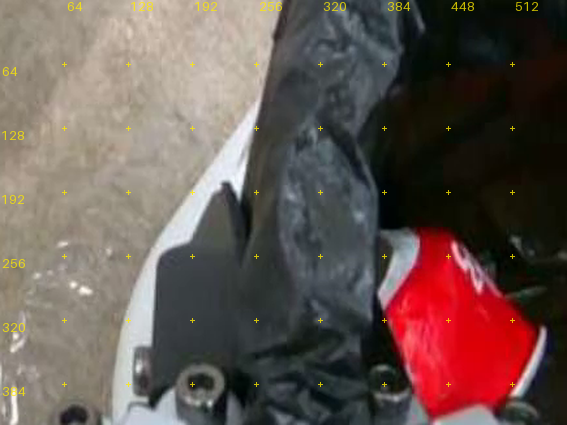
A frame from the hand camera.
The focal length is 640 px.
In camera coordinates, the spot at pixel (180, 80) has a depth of 45.9 cm.
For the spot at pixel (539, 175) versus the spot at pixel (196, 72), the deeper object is the spot at pixel (196, 72).
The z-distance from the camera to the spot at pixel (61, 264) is 37.9 cm.
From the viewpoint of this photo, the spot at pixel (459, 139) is 23.4 cm away.
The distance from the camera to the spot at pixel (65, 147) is 40.6 cm.
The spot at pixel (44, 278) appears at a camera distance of 37.3 cm.
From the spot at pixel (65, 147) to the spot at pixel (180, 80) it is 9.5 cm.
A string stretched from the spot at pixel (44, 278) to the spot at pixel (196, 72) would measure 16.4 cm.
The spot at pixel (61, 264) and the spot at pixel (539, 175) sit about 26.6 cm from each other.
